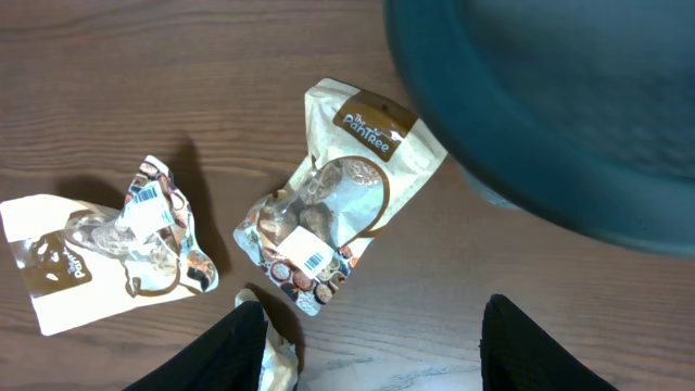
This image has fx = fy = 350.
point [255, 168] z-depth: 397 millimeters
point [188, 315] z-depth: 385 millimeters
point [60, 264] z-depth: 404 millimeters
